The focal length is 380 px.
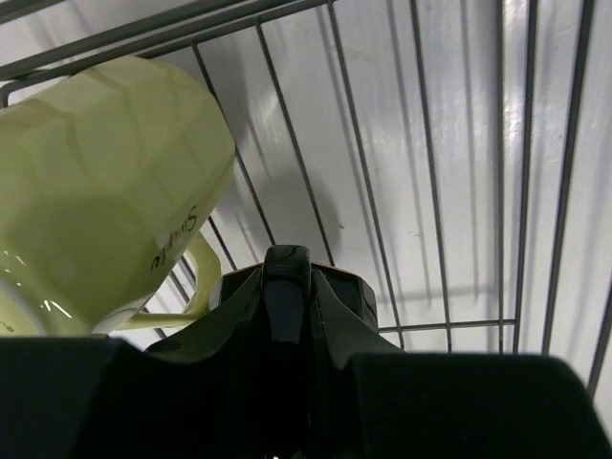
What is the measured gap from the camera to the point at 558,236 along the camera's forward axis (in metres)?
0.212

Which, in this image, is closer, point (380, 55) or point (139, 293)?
point (139, 293)

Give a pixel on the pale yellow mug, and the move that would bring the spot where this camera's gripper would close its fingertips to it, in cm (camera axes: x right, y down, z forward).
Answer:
(106, 191), offset (-5.0, -2.9, -4.3)

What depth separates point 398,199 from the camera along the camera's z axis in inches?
8.38

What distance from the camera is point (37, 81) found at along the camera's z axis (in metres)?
0.202

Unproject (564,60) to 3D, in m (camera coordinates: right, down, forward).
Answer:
(0.114, -0.075, 0.162)

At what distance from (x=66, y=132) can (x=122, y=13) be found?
4.12 inches

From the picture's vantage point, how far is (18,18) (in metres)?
0.185

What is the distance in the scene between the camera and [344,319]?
0.094 meters

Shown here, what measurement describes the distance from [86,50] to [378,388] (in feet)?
0.732

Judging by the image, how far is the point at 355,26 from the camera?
0.544ft

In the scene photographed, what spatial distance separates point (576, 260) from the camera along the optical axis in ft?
0.726

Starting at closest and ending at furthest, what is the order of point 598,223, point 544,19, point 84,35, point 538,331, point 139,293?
point 139,293, point 544,19, point 84,35, point 598,223, point 538,331

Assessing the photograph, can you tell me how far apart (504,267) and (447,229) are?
0.047 meters

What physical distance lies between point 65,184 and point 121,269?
2.7 centimetres

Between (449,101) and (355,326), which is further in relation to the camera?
(449,101)

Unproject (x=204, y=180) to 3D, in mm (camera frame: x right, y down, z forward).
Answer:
(-40, -21, 150)

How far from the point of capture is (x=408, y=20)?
0.161 meters
